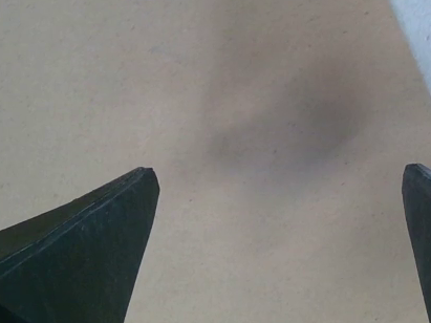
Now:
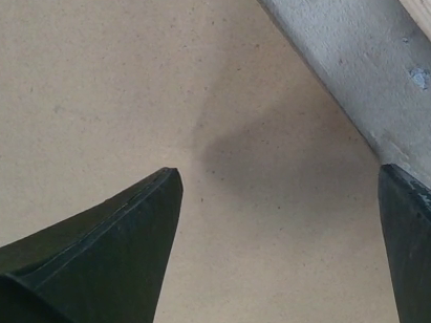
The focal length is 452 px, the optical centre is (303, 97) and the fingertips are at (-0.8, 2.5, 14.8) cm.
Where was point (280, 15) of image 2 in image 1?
out of view
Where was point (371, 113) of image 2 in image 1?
out of view
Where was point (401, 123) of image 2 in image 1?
out of view
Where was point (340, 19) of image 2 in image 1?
out of view
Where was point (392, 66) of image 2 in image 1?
out of view
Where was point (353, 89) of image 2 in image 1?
out of view
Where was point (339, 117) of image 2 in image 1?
[417, 84]
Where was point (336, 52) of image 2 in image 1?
[425, 29]
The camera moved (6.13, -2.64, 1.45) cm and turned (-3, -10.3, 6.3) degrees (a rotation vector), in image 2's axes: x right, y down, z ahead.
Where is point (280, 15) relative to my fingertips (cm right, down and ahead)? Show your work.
Match in image 1: out of view, so can't triangulate
Depth by eye ~ 13.8 cm
Right of the camera = (x - centre x) * depth / focal length = (280 - 303) * 13.8 / 452 = -0.7 cm
Down from the camera = (y - centre y) * depth / focal length = (15 - 97) * 13.8 / 452 = -2.5 cm
From the fingertips = (right, down, depth) - fingertips = (-0.7, -2.5, 13.8) - (-0.8, 2.5, 14.8) = (0.1, -5.0, -1.0) cm
If I closed now, would that point be between the fingertips? no
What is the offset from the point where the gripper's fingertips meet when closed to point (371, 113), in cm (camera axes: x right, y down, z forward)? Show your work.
Match in image 1: out of view, so can't triangulate
Depth by eye ~ 14.7 cm
Right of the camera = (x - centre x) * depth / focal length = (371 - 303) * 14.7 / 452 = 2.2 cm
Down from the camera = (y - centre y) * depth / focal length = (113 - 97) * 14.7 / 452 = 0.5 cm
From the fingertips = (right, down, depth) - fingertips = (2.2, 0.5, 14.7) - (-0.8, 2.5, 14.8) = (3.0, -2.0, -0.1) cm
If I closed now, would that point be between the fingertips? maybe
